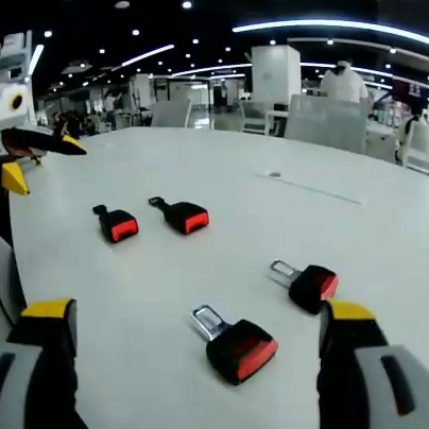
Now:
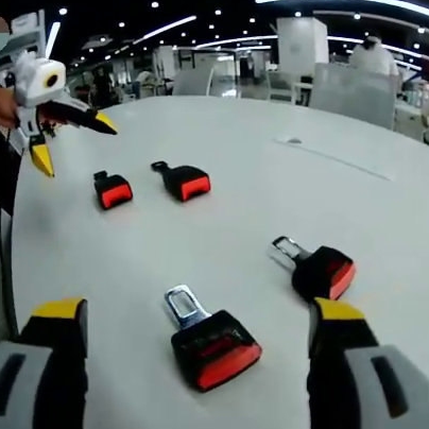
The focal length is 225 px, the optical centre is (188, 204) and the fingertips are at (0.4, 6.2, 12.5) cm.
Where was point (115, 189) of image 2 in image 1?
[123, 224]
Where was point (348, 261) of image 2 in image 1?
[332, 275]
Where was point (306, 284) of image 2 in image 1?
[302, 296]
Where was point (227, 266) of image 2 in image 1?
[235, 287]
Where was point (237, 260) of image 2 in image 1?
[242, 282]
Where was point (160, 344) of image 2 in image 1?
[192, 354]
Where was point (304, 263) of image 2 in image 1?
[297, 280]
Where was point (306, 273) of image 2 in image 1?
[300, 288]
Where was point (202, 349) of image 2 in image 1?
[233, 349]
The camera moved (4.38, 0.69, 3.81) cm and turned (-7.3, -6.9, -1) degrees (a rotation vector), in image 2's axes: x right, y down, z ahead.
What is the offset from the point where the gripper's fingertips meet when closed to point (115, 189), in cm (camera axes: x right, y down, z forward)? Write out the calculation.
Match in image 1: (123, 224)
Lens distortion: small
With the camera's turn undone = (123, 224) rotated by (7.3, 6.9, 1) degrees = (152, 194)
Parallax in x = 152 − 115 = 37 px
Pixels from centre = 152 − 188 = -36 px
Depth = (focal length × move right − pixels from centre × move ahead) / parallax = (225 × 4.38 − (-36) × 3.81) / 37 = (985.5 − (-137.16)) / 37 = 1122.66 / 37 = 30.3 cm
Right of the camera ≈ -10.2 cm
Down from the camera ≈ -2.1 cm
From the fingertips = (right, down, depth) − fingertips = (-10.2, -2.1, 30.3) − (0.4, 6.2, 12.5) = (-10.6, -8.3, 17.8) cm
If I closed now, would that point be between the fingertips? no
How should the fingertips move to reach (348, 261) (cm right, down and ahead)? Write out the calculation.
Match in image 1: (332, 275)
Lens distortion: noticeable, but triangulation still works here
With the camera's turn undone = (332, 275) rotated by (7.3, 6.9, 1) degrees = (367, 252)
Parallax in x = 367 − 348 = 19 px
Pixels from centre = 367 − 188 = 179 px
Depth = (focal length × move right − pixels from centre × move ahead) / parallax = (225 × 4.38 − 179 × 3.81) / 19 = (985.5 − 681.99) / 19 = 303.51 / 19 = 16.0 cm
Right of the camera ≈ 14.4 cm
Down from the camera ≈ 5.2 cm
From the fingertips = (right, down, depth) − fingertips = (14.4, 5.2, 16.0) − (0.4, 6.2, 12.5) = (14.0, -1.0, 3.5) cm
If I closed now, would that point be between the fingertips? no
